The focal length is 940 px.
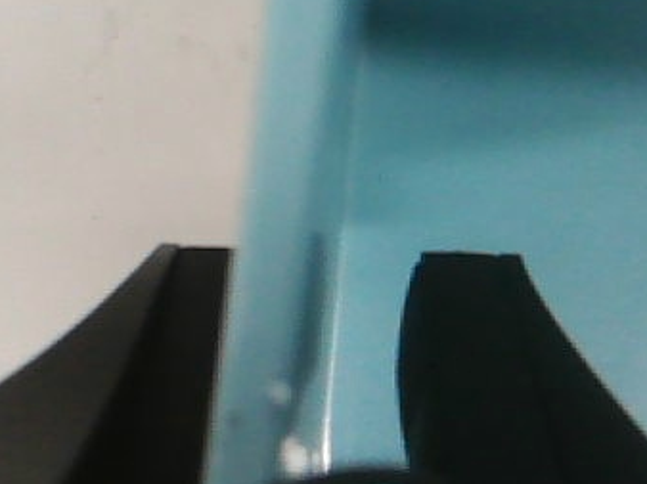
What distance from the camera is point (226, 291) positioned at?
0.345ft

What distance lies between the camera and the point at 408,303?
0.111m

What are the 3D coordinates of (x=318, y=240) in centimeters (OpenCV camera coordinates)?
(-0.1, 0.0, 19.3)

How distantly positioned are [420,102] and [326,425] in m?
0.073

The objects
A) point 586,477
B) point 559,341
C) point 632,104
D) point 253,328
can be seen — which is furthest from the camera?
point 632,104

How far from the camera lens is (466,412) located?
0.280 feet

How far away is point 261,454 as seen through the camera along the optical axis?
3.44 inches

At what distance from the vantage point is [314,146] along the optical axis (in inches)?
7.43

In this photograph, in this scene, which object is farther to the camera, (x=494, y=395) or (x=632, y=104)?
(x=632, y=104)

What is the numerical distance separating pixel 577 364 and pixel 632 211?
0.348 ft

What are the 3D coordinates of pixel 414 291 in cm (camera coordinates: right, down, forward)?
(1.0, 0.6, 10.9)

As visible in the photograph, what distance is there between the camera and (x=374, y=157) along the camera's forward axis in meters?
0.192

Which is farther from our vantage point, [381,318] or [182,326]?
[381,318]

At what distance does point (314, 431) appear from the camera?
0.208 metres

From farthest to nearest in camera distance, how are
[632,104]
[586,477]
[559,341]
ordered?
[632,104] > [559,341] > [586,477]

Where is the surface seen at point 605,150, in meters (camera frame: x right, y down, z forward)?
(0.057, -0.018, 0.188)

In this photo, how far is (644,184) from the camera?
0.190 metres

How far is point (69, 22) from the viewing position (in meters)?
0.194

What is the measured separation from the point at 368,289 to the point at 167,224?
46 mm

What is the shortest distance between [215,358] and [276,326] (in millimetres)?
57

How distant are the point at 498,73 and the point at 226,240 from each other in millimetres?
68

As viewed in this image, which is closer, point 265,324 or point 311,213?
point 265,324
